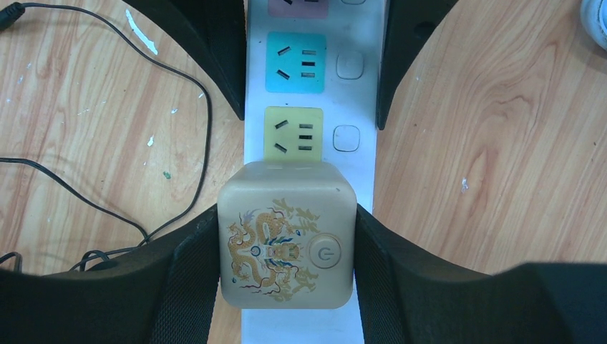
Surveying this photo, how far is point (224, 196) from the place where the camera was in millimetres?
122

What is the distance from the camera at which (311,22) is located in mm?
172

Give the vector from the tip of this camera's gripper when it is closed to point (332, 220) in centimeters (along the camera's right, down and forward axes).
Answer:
(1.8, 0.0, -2.7)

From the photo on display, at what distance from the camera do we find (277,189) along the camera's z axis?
0.399 ft

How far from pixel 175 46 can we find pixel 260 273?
16.2 cm

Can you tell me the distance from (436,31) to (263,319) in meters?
0.215

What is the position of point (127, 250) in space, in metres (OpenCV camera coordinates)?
(-0.121, 0.056, 0.213)

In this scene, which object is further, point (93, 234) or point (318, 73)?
point (93, 234)

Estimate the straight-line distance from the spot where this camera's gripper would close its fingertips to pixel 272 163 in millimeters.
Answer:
29

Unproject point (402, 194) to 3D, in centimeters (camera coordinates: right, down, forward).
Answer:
(7.1, 1.7, 21.5)

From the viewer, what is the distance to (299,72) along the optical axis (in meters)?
0.174

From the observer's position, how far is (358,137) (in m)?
0.179

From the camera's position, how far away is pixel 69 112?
0.678 ft

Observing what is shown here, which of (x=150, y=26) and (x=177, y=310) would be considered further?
(x=150, y=26)

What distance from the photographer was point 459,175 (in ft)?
0.703

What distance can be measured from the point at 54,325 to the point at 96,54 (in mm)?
208

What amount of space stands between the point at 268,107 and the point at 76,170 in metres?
0.146

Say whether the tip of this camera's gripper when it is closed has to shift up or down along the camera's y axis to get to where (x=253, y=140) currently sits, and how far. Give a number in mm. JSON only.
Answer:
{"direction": "up", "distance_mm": 36}

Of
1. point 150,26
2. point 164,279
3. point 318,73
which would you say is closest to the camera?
point 164,279

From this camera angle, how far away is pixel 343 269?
4.87 inches

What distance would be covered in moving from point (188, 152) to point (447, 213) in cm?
18.5

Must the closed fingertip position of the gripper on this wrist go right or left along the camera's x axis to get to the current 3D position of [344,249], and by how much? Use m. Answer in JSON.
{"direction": "right", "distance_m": 0.023}

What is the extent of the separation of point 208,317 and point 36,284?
8.5 cm

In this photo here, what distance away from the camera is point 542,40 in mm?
206

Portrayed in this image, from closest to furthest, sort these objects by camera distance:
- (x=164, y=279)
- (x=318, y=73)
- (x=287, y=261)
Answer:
(x=164, y=279)
(x=287, y=261)
(x=318, y=73)

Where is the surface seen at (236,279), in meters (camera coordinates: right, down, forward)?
(-0.026, 0.044, 0.123)
